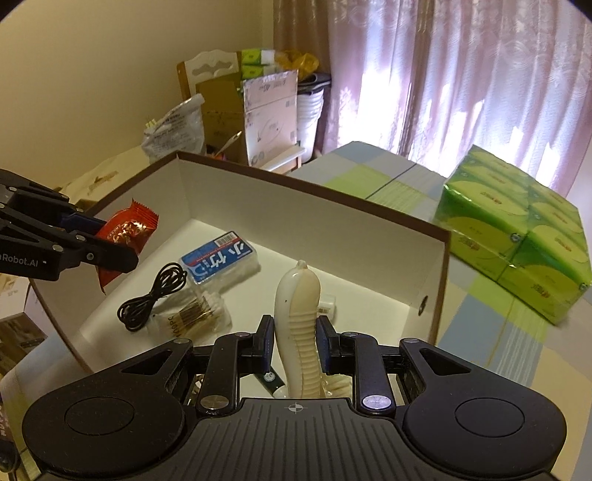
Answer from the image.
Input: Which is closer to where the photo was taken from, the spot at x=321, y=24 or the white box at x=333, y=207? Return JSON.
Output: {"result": "white box at x=333, y=207"}
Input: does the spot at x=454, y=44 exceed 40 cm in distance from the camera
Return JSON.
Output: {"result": true}
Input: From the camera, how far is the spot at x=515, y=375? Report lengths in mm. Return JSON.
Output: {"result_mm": 226}
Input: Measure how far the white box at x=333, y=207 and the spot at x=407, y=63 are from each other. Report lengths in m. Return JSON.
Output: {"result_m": 1.256}
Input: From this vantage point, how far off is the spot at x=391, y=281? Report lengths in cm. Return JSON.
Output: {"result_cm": 29.2}
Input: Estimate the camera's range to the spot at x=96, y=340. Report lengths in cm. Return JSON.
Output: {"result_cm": 25.6}
